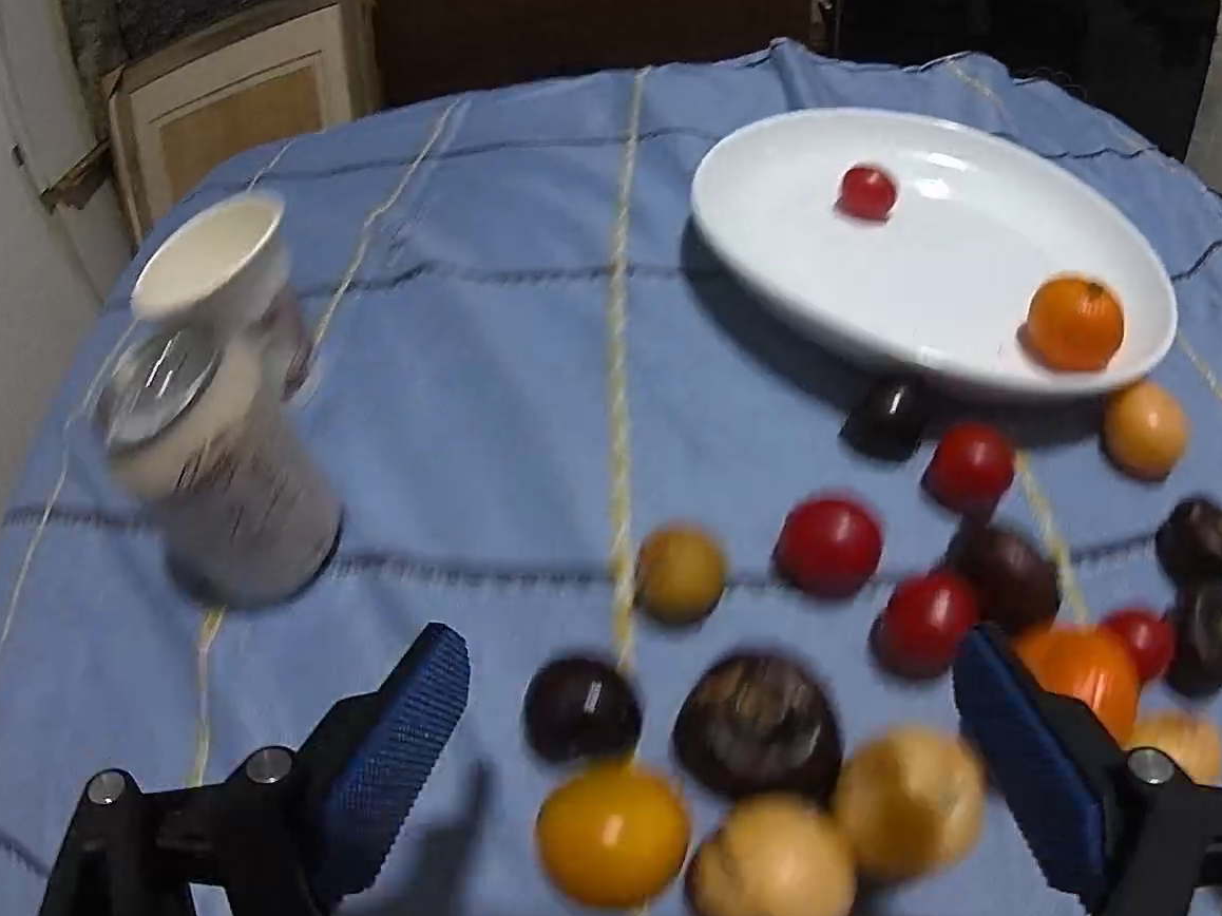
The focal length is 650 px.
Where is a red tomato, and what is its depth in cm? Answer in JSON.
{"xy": [833, 541], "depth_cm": 18.9}
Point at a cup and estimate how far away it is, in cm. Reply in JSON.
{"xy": [217, 274], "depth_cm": 19.0}
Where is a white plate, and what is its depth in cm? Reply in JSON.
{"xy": [932, 288], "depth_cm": 30.0}
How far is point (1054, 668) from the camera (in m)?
0.148
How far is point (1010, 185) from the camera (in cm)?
35.8
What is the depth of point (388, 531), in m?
0.214
